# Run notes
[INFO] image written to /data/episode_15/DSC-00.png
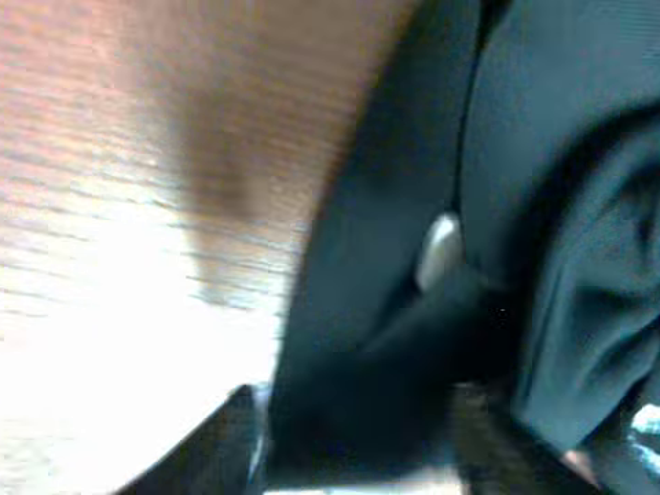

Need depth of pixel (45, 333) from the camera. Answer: The depth is 14.1 cm.
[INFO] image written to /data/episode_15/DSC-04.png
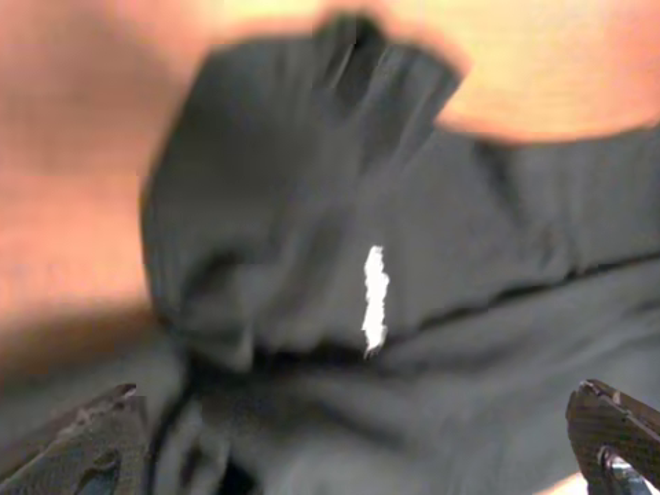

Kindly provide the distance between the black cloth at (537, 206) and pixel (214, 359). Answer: My estimate is 27.2 cm.
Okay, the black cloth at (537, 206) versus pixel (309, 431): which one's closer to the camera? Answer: It's pixel (309, 431).
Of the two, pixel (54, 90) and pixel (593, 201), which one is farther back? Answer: Pixel (593, 201) is farther.
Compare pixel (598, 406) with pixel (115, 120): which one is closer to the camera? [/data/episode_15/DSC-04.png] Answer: Pixel (598, 406) is the nearer one.
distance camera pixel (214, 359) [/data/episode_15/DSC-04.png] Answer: Pixel (214, 359) sits about 23.9 cm away.
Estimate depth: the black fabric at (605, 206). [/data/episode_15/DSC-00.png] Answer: 14.9 cm from the camera.
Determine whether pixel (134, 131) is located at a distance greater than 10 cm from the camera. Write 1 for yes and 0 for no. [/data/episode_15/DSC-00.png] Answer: 1
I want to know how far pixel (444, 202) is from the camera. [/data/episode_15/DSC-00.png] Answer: I'd estimate 14.4 cm.
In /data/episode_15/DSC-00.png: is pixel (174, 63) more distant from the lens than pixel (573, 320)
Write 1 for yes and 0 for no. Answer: 0
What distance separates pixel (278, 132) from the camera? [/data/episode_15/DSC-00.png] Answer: It's 13.8 cm away.
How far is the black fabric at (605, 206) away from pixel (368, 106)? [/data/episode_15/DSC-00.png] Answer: Roughly 8.9 cm in a straight line.
